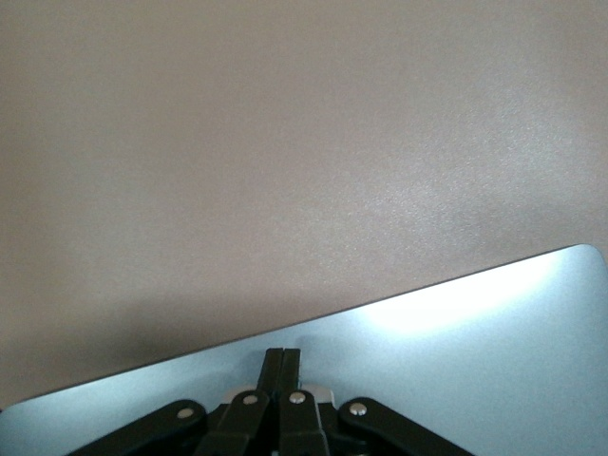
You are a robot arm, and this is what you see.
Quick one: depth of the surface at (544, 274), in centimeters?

The camera is 19.0 centimeters from the surface at (544, 274).

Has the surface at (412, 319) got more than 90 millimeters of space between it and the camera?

Yes

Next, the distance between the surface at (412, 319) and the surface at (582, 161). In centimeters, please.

About 12.8 centimeters, straight-line.

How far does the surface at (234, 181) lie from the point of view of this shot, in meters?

It's about 0.195 meters away.

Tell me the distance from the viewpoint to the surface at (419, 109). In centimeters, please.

Roughly 20.1 centimeters.

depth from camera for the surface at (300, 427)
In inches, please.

That's 3.8 inches.

